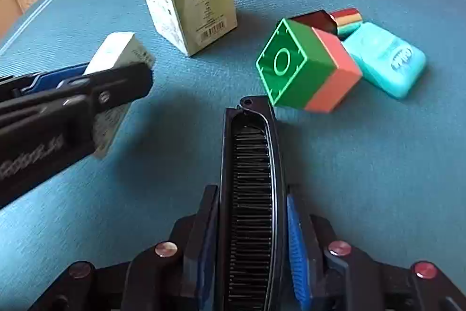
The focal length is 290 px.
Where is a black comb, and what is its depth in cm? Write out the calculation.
Position in the image: (252, 175)
Opposite edges: (218, 205), (286, 209)
Size in pixels = sqrt((286 - 218)**2 + (209 - 205)**2) = 68 px
True size ~ 2.6 cm
Depth = focal length * true size / size in pixels = 290 * 2.6 / 68 = 11.1 cm
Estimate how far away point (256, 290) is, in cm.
9.3
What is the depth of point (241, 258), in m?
0.101
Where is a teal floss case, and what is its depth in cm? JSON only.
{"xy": [391, 64], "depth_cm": 15.2}
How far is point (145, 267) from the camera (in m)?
0.068
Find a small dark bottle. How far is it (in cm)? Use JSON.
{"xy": [332, 21], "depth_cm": 17.4}
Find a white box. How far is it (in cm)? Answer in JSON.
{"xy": [119, 52], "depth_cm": 13.3}
